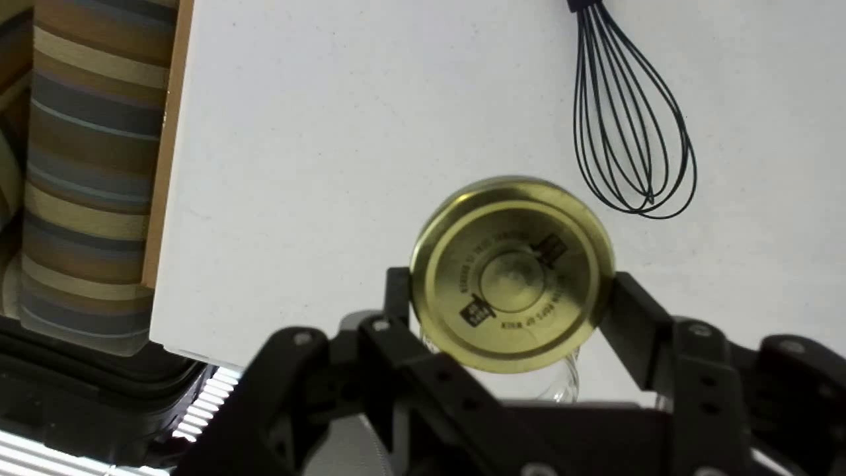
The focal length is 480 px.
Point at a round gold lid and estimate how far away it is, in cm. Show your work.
Position in the image: (512, 260)
Endpoints: (415, 247), (605, 302)
Span in the image = sqrt((605 - 415)**2 + (302 - 247)**2) = 198 px
Physical span ~ 6.4 cm
Depth = focal length * physical span / span in the image = 480 * 6.4 / 198 = 15.5 cm
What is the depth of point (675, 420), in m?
0.082
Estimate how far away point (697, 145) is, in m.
0.341
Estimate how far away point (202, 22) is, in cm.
32.3
